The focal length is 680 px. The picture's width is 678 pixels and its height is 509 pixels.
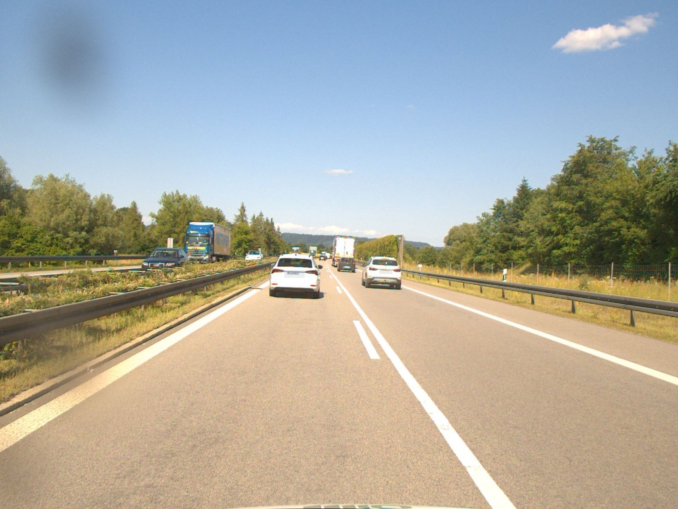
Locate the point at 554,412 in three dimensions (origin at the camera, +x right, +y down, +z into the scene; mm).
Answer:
(2156, 1504, 6933)

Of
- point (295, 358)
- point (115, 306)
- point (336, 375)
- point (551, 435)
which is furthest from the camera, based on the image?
point (115, 306)

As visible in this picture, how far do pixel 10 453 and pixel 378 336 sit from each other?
27.7 feet

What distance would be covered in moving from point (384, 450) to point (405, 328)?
29.8 feet

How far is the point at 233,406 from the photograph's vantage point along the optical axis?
6.81 meters

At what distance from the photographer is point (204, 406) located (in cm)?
676

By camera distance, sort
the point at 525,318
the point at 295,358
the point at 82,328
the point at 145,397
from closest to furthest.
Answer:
the point at 145,397 < the point at 295,358 < the point at 82,328 < the point at 525,318

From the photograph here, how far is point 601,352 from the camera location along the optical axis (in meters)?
11.6

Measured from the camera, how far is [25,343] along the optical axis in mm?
8738

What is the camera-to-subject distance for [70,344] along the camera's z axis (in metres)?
9.33

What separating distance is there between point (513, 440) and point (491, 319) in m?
12.0

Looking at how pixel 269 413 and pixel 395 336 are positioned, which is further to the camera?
pixel 395 336

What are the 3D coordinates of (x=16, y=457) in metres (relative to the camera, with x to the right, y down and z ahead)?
(-2.39, 1.43, 5.01)

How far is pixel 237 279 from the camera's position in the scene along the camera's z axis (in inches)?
1205

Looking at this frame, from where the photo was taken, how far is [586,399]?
761 cm

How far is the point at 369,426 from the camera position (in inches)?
242

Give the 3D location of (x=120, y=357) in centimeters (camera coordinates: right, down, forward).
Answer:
(-308, 138, 956)

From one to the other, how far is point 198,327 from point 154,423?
24.7ft

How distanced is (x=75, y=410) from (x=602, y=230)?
7851 centimetres

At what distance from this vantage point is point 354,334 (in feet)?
43.2

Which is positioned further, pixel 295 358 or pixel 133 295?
pixel 133 295

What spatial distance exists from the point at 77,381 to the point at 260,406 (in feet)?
7.83

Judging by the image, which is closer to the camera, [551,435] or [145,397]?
[551,435]
